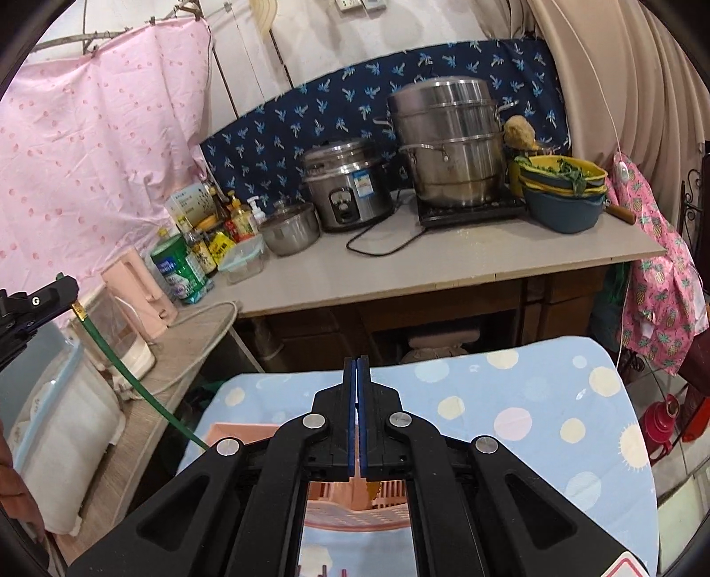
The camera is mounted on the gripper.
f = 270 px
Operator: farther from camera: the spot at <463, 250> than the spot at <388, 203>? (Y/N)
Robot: N
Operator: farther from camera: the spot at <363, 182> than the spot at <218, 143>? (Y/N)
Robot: N
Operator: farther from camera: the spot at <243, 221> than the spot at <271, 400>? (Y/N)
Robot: Y
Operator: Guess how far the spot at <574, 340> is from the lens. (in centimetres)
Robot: 31.8
